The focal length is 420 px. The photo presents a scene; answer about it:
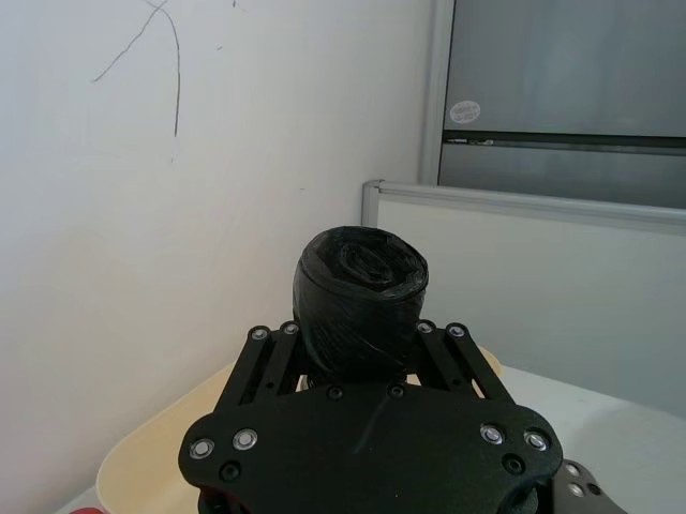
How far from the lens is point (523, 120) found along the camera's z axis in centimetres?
89.7

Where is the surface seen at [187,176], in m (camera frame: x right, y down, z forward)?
(-0.156, -0.083, 0.422)

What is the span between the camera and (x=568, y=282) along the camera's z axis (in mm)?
643

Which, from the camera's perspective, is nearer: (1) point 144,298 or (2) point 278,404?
(2) point 278,404

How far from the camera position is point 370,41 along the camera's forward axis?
0.685 metres

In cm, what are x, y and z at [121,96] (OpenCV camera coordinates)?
(-18.1, -13.3, 34.4)

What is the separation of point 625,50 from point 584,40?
0.076m

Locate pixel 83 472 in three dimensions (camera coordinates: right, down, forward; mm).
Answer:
(-241, 199, 388)

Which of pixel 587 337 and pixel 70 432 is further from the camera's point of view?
pixel 587 337

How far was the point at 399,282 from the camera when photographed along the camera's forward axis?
148 millimetres

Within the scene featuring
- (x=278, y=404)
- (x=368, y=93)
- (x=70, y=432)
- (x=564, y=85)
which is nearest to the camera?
(x=278, y=404)

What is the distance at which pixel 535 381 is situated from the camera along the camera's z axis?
2.024 ft

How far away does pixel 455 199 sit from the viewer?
2.238ft

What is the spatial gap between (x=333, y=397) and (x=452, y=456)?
38mm

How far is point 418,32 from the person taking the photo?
868 millimetres

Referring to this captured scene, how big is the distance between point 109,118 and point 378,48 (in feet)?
1.691

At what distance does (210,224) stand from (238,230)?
0.046m

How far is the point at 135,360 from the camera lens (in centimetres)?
42.2

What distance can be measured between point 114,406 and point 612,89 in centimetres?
98.3

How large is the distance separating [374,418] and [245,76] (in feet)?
1.416

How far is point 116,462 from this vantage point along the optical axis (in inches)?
13.09

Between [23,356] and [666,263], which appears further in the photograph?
[666,263]

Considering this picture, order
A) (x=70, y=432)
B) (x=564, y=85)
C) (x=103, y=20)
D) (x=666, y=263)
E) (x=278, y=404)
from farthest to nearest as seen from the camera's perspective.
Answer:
1. (x=564, y=85)
2. (x=666, y=263)
3. (x=70, y=432)
4. (x=103, y=20)
5. (x=278, y=404)
